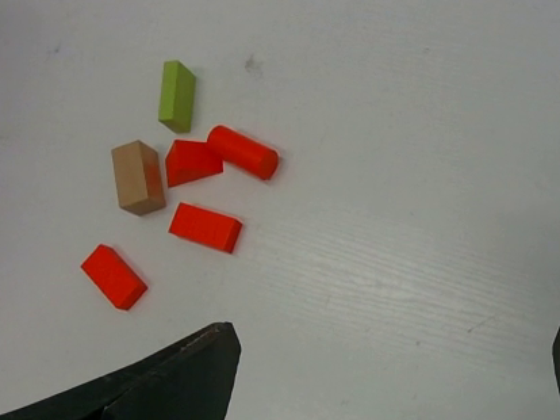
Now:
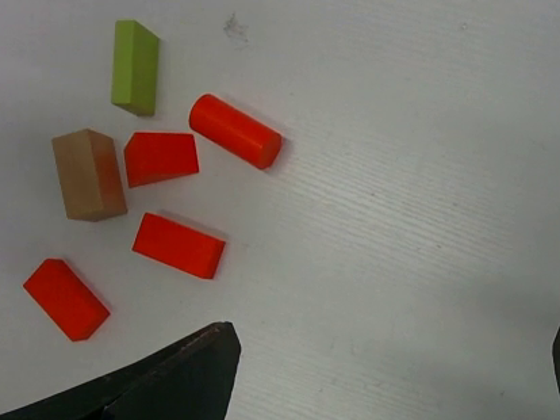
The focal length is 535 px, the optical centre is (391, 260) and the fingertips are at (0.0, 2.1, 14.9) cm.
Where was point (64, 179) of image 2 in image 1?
[119, 177]
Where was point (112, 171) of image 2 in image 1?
[156, 176]
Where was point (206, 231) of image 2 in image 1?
[227, 214]
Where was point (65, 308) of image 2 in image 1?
[113, 284]
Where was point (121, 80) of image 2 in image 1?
[165, 103]
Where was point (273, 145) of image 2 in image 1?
[272, 162]
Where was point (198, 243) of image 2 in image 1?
[220, 223]
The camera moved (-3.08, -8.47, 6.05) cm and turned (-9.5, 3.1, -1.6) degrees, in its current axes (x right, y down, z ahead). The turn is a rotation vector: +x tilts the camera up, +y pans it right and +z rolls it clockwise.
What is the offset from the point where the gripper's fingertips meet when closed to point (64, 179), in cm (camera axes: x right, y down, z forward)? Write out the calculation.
In image 1: (119, 177)
Lens distortion: small
Without the rotation = (119, 177) rotated by (9.5, -3.1, 1.6) degrees = (73, 70)
Disparity in y = 70 - 179 = -109 px
Pixels from centre = 70 - 260 = -190 px
Depth = (focal length × move down - pixels from centre × move ahead) / disparity = (535 × (-8.47) - (-190) × 6.05) / (-109) = (-4531.45 - (-1149.5)) / (-109) = -3381.95 / (-109) = 31.0 cm
Right of the camera ≈ -19.2 cm
Down from the camera ≈ -4.8 cm
From the fingertips = (right, down, depth) - fingertips = (-19.2, -4.8, 31.0) - (0.0, 2.1, 14.9) = (-19.2, -6.9, 16.1) cm
If I closed now, would that point be between the fingertips? no
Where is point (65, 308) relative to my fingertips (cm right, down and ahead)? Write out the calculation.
In image 1: (113, 284)
Lens distortion: small
Without the rotation = (113, 284) rotated by (9.5, -3.1, 1.6) degrees = (73, 186)
Disparity in y = 186 - 308 = -122 px
Pixels from centre = 186 - 260 = -74 px
Depth = (focal length × move down - pixels from centre × move ahead) / disparity = (535 × (-8.47) - (-74) × 6.05) / (-122) = (-4531.45 - (-447.7)) / (-122) = -4083.75 / (-122) = 33.5 cm
Right of the camera ≈ -20.7 cm
Down from the camera ≈ 3.0 cm
From the fingertips = (right, down, depth) - fingertips = (-20.7, 3.0, 33.5) - (0.0, 2.1, 14.9) = (-20.7, 0.9, 18.6) cm
If I closed now, would that point be between the fingertips? no
